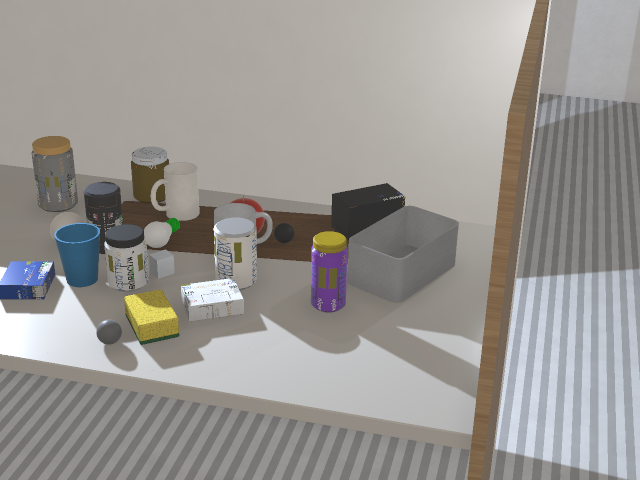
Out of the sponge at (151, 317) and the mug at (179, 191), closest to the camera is the sponge.
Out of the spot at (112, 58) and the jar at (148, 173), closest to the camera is the jar at (148, 173).
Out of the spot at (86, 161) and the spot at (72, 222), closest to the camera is the spot at (72, 222).
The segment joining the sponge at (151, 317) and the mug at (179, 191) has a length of 0.4 m.
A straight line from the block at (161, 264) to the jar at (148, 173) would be 0.3 m long.
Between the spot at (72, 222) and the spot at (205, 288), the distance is 0.3 m.
